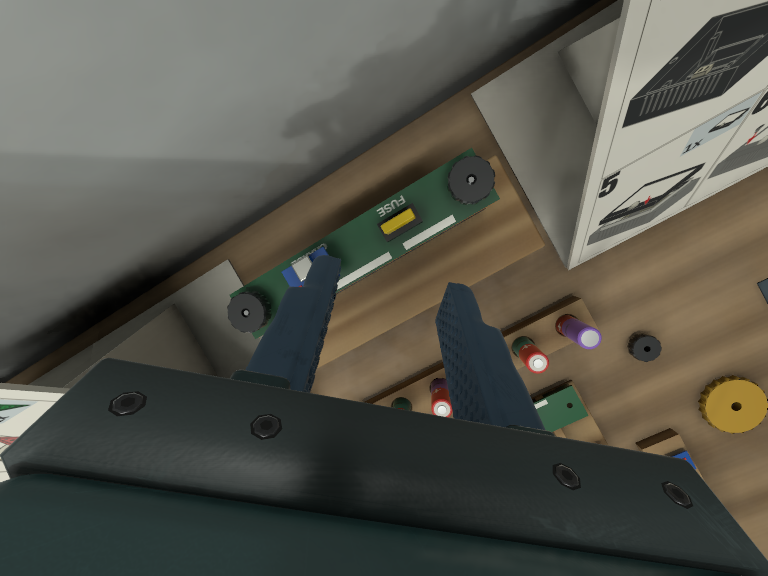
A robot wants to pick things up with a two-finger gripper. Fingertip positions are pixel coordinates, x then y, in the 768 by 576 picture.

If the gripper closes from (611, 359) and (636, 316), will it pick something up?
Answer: No

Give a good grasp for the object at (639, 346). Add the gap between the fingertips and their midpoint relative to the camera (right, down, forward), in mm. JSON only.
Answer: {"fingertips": [[627, 366], [653, 324]], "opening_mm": 47, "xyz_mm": [248, 56, 351]}

